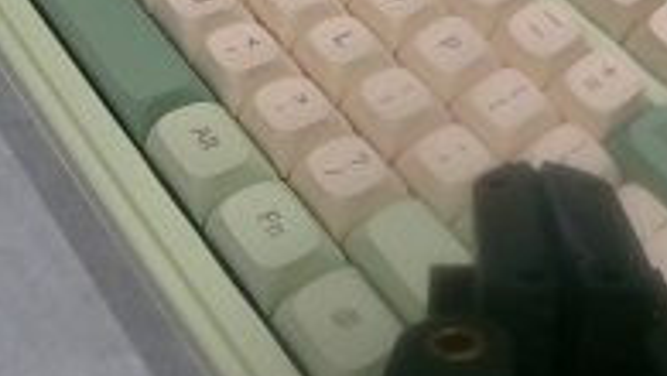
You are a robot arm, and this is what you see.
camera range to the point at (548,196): 0.09 m
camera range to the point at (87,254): 0.17 m
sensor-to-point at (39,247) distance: 0.17 m
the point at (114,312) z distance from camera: 0.16 m
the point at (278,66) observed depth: 0.16 m
